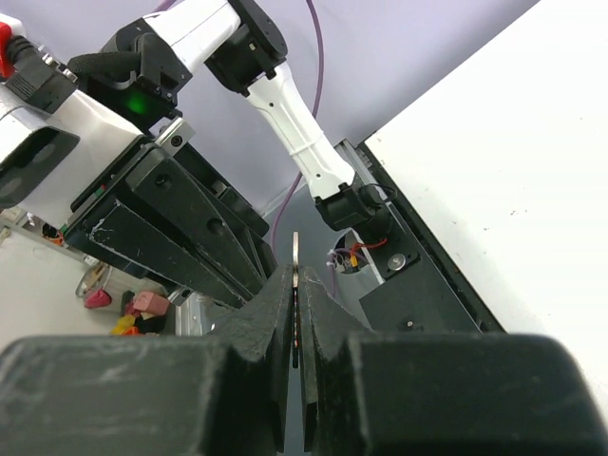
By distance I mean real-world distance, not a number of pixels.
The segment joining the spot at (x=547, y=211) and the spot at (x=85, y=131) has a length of 54.8 centimetres.
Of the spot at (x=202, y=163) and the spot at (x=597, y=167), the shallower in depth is the spot at (x=202, y=163).
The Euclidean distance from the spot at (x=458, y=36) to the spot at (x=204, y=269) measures 81.4 centimetres.
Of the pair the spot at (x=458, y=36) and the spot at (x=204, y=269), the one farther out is the spot at (x=458, y=36).
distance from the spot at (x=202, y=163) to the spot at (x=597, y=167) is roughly 53.1 centimetres
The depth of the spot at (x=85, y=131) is 16.5 centimetres.
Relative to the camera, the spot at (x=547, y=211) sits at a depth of 50.3 centimetres.
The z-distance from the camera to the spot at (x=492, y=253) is 52.1 centimetres.
